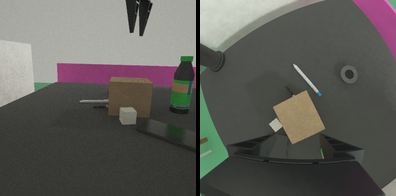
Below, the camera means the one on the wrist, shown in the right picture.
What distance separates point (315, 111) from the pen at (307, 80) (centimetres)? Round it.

12 centimetres

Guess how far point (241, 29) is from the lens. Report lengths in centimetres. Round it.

48 centimetres

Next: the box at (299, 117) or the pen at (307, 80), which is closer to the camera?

The box

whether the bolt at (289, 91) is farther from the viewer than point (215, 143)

No

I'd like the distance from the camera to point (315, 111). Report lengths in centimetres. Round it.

27 centimetres

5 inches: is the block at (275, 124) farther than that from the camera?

Yes

